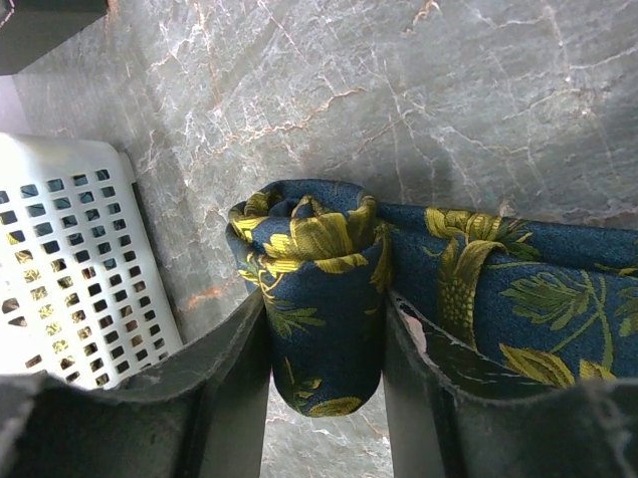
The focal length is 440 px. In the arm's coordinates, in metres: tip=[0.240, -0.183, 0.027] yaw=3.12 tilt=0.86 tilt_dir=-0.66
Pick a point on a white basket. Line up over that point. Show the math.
White basket: at (36, 191)
Where the gripper would land: (363, 276)
Offset right in the picture ≈ -0.173 m
Offset up in the picture ≈ 0.011 m
Picture right, in the arm's axes = (cos(yaw), sin(yaw)) = (cos(3.12), sin(3.12)) = (-1.000, 0.022)
Picture up, in the arm's axes = (-sin(yaw), cos(yaw)) = (-0.022, -1.000)
Move = offset right * picture right + offset up * picture up = -0.173 * (-1.000, 0.022) + 0.011 * (-0.022, -1.000) = (0.173, -0.015) m
Target = tip + move = (0.240, -0.183) + (0.173, -0.015) = (0.413, -0.198) m
Length of the move = sqrt(0.173^2 + (-0.015)^2) = 0.174 m
Lined up already (within 0.02 m)? 0.174 >= 0.02, so no
